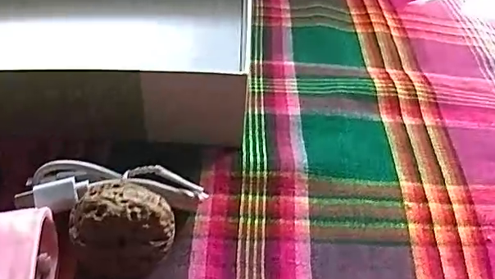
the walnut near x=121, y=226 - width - 1.2 inches
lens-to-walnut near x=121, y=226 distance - 5.6 inches
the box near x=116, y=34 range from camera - 9.9 inches
